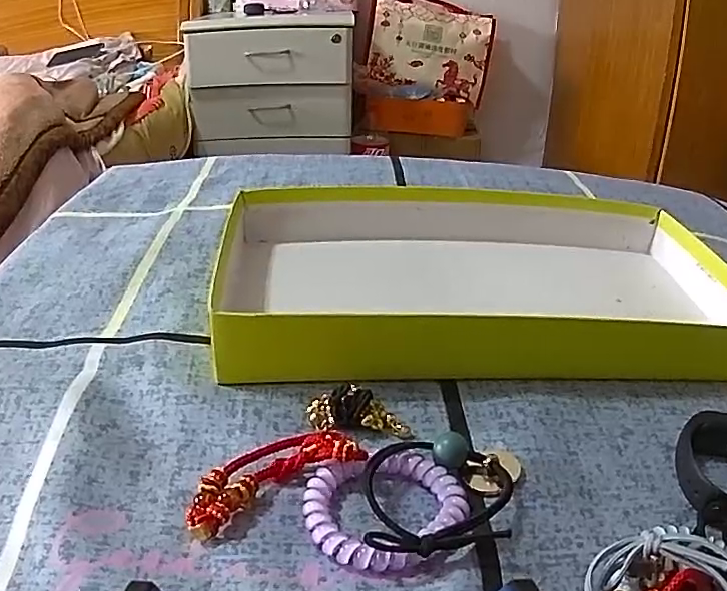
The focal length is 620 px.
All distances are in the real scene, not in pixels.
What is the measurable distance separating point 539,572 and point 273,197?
0.868 ft

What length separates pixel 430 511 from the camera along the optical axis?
19.6cm

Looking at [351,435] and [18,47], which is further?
[18,47]

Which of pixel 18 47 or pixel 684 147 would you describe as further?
pixel 18 47

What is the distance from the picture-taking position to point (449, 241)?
0.381 metres

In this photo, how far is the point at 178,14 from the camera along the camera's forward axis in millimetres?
1624

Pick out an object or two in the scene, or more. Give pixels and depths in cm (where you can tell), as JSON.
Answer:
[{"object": "gold-black trinket", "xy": [352, 409], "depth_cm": 22.6}, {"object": "empty yellow-green box", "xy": [488, 349], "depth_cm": 24.9}, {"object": "purple coil tie", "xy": [383, 514]}, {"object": "red cord bracelet", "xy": [262, 471]}]

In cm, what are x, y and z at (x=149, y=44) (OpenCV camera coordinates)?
(-60.1, -76.7, 163.8)

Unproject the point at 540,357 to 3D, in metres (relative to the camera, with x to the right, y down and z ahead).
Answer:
(0.075, 0.024, 0.253)

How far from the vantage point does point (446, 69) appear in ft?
5.491

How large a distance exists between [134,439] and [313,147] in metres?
1.339

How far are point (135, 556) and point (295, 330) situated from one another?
0.104 meters

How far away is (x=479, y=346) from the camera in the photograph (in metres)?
0.248

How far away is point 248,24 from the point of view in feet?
4.331

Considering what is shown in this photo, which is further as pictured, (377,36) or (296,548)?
(377,36)

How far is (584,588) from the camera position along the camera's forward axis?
6.15 inches

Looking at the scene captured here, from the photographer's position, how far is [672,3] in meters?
0.989

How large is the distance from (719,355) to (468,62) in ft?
5.156
